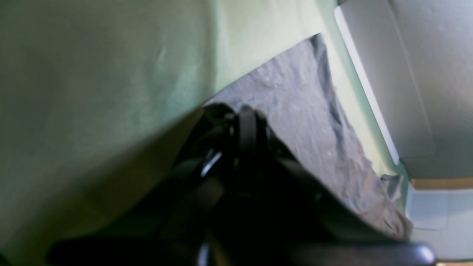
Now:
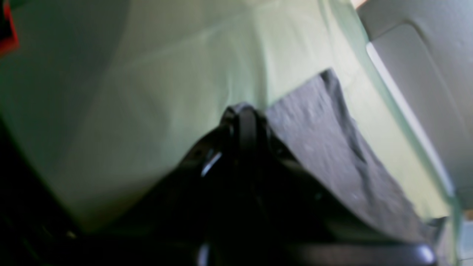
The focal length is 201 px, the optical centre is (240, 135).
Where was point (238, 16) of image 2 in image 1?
out of view
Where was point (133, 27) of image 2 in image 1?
out of view
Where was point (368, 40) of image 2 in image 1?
[337, 3]
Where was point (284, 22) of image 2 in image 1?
out of view
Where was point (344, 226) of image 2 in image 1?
on the gripper
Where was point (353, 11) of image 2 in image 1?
out of view
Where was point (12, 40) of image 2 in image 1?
out of view
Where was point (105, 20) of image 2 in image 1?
out of view
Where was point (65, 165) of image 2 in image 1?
out of view
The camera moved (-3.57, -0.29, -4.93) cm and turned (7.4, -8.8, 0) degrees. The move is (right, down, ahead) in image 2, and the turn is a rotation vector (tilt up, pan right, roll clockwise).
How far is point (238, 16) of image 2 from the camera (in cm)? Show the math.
Match in image 1: out of view, so can't triangulate
Depth: about 34.7 cm
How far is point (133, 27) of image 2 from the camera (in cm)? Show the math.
Match in image 1: out of view, so can't triangulate
Depth: about 24.5 cm
